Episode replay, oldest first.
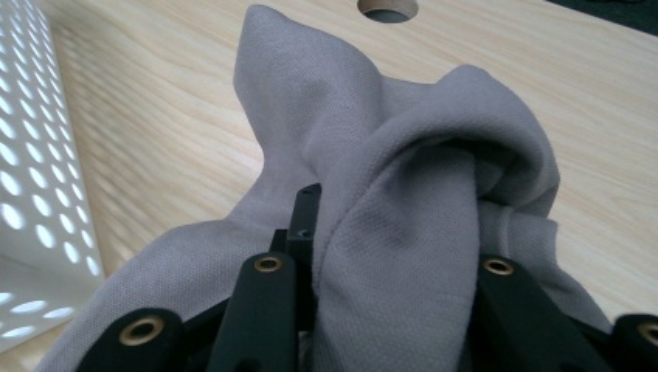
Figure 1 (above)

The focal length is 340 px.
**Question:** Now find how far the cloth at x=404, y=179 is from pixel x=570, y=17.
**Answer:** approx. 11.5 inches

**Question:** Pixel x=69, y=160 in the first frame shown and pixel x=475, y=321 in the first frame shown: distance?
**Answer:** approx. 7.8 inches

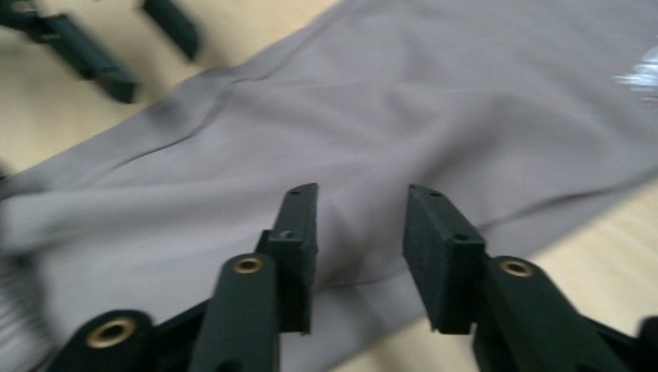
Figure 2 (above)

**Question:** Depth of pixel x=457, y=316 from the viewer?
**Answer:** approx. 3.0 inches

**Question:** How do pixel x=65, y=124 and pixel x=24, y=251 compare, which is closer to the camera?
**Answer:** pixel x=24, y=251

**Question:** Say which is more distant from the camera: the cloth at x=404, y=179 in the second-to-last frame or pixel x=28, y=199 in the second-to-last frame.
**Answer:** pixel x=28, y=199 in the second-to-last frame

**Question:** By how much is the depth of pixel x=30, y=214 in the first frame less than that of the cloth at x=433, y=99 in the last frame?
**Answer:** 3.1 inches

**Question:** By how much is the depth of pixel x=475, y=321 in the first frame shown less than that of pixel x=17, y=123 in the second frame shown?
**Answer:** 6.1 inches

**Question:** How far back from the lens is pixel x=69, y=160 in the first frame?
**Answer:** approx. 6.8 inches

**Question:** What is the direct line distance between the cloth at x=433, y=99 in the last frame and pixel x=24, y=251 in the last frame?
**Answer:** approx. 9.0 inches

